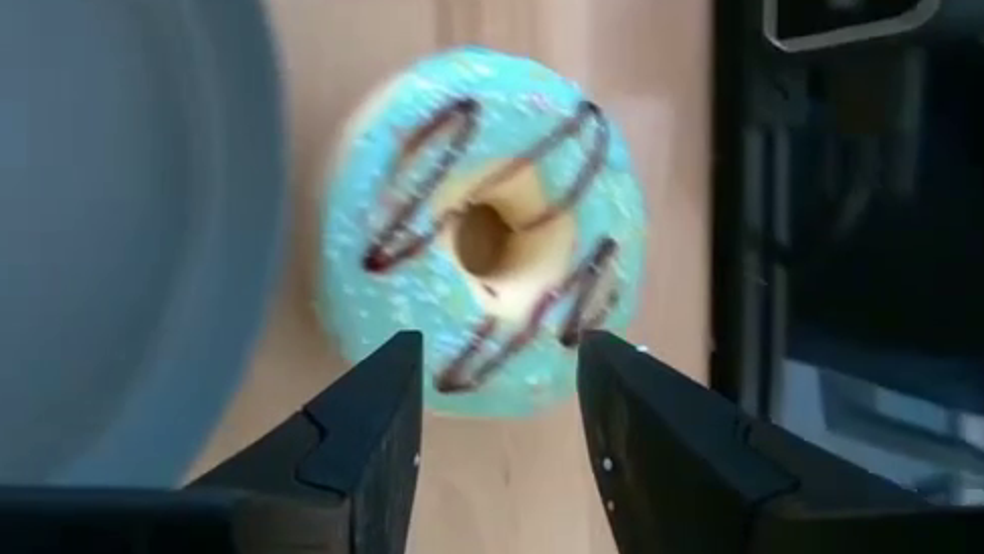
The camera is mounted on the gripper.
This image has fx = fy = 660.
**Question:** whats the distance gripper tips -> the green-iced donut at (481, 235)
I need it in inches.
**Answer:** The Euclidean distance from the gripper fingertips to the green-iced donut at (481, 235) is 2 inches.

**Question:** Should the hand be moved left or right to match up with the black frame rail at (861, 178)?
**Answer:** From the hand's current position, the black frame rail at (861, 178) is to the right.

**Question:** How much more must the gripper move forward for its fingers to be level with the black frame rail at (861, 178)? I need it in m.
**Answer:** The forward offset of the black frame rail at (861, 178) from the gripper's fingertips along the approach axis is 0.08 meters.

